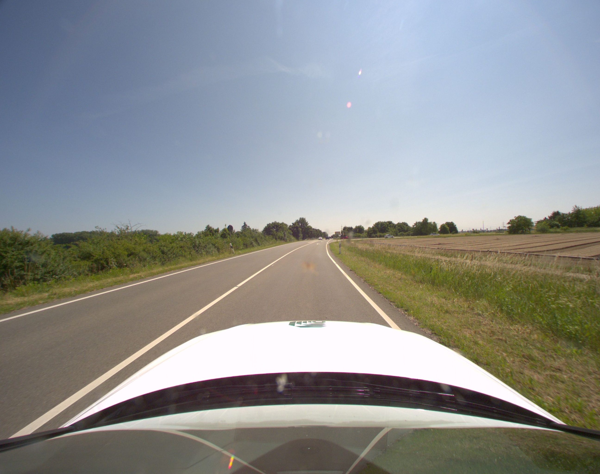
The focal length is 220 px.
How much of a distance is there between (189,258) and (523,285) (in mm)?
16798

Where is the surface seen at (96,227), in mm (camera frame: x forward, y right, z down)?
(23808, -22029, -886)

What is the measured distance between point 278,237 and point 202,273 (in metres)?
56.2

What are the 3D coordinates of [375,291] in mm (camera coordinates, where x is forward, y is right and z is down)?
(6339, 2021, 1553)

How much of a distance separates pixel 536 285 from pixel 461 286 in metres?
1.45

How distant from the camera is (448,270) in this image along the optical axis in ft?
24.7

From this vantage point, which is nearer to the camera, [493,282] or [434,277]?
[493,282]

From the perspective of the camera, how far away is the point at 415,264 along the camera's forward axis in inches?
359

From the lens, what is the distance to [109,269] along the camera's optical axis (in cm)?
979

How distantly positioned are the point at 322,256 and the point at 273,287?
1076cm

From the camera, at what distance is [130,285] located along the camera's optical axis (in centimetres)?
725

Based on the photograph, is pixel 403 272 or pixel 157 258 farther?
pixel 157 258

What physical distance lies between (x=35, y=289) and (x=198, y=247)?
13.1m

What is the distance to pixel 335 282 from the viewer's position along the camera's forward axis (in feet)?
24.5

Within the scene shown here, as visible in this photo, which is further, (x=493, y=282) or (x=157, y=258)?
(x=157, y=258)

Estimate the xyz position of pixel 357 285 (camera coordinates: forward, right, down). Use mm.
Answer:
(7009, 1649, 1518)

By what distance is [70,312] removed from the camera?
467cm

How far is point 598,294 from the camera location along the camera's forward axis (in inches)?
158

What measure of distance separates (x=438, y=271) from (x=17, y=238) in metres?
14.5

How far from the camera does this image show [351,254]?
19.0 metres

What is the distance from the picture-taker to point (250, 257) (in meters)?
17.2

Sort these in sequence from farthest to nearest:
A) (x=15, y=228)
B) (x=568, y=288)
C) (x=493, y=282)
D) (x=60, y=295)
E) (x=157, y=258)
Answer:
(x=157, y=258) > (x=15, y=228) > (x=60, y=295) > (x=493, y=282) > (x=568, y=288)

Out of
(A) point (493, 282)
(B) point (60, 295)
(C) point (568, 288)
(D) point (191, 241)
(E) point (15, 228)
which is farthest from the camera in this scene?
(D) point (191, 241)
